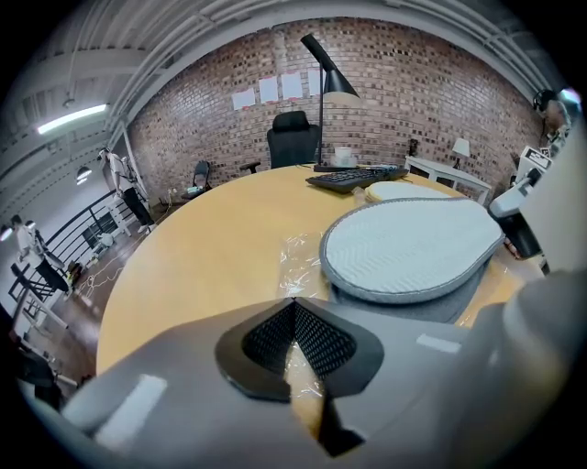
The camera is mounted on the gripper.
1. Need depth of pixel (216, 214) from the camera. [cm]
27.9
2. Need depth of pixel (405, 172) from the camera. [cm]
42.6
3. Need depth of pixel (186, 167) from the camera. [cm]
196.2
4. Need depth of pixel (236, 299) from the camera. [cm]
12.1
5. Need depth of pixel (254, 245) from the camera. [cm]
18.3
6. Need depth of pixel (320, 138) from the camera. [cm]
45.5
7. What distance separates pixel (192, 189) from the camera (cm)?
179.4
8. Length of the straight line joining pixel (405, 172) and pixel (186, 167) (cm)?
292.8
